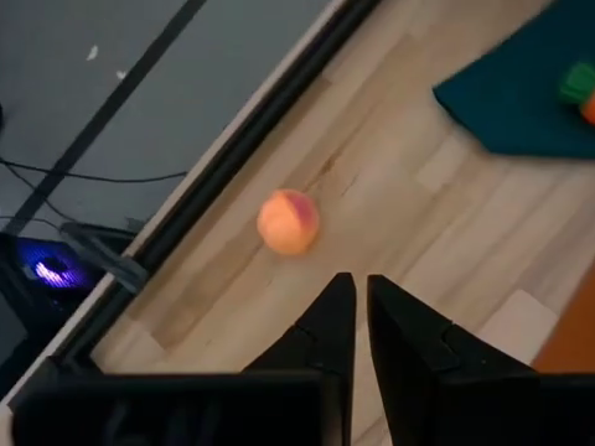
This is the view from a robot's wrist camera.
- What is the direct line distance between the surface at (1,187) and the surface at (141,175) in mm? Just the number.
= 610
- Where along the depth axis is the surface at (396,268), counting from the camera in mm? Just the number.
= 331
- Where in the image do you see a peach, and how far from the camera (in mm)?
= (288,223), 318 millimeters
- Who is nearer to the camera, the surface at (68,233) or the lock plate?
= Lock plate not found
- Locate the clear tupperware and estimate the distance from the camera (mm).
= Not in view
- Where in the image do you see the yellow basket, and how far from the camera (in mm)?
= Not visible
